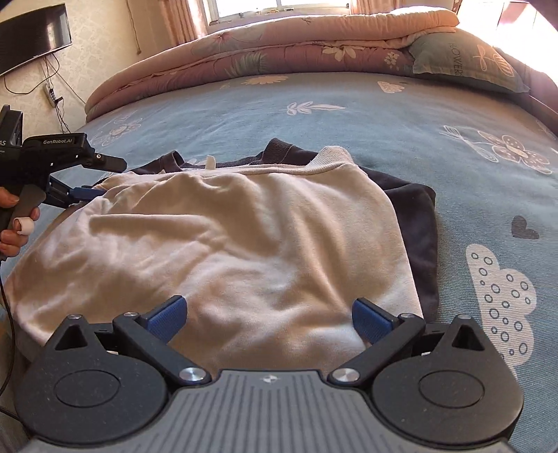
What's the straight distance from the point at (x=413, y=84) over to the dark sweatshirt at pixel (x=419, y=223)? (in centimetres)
About 59.8 cm
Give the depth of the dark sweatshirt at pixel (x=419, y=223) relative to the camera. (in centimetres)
About 17.9 cm
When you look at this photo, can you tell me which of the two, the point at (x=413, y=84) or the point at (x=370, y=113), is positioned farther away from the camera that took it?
The point at (x=413, y=84)
